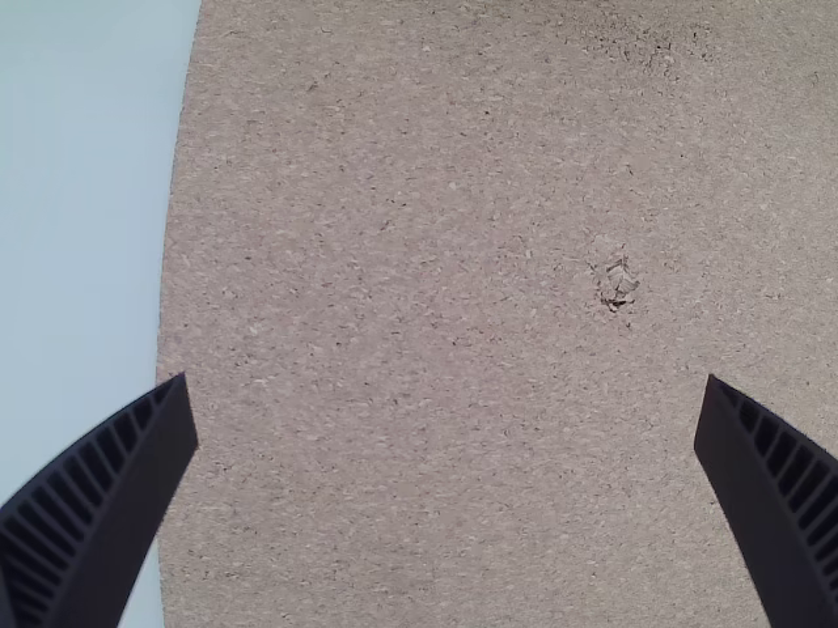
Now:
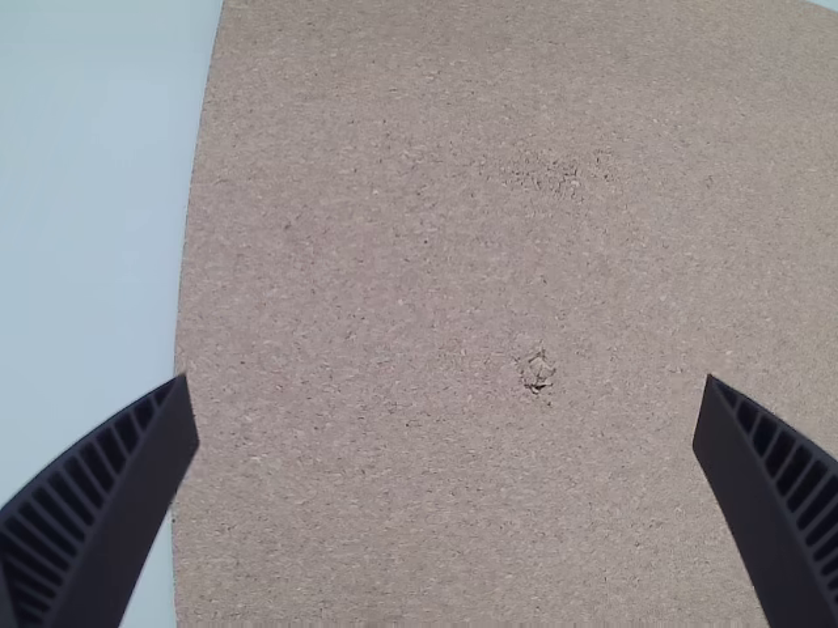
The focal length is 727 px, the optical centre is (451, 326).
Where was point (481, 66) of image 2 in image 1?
out of view
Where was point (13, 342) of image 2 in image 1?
out of view
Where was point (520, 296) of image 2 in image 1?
[601, 189]
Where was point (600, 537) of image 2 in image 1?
[674, 490]
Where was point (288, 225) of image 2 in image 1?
[314, 86]
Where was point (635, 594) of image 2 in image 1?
[705, 558]
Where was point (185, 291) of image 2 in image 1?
[177, 167]
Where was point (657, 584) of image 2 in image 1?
[730, 547]
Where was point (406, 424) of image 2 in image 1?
[453, 343]
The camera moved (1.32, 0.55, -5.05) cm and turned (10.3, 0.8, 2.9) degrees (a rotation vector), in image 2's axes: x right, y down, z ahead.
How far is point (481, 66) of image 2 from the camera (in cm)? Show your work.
In image 1: out of view, so can't triangulate
Depth by eye ≈ 25.4 cm
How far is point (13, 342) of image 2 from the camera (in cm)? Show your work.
In image 1: out of view, so can't triangulate
Depth by eye ≈ 21.8 cm
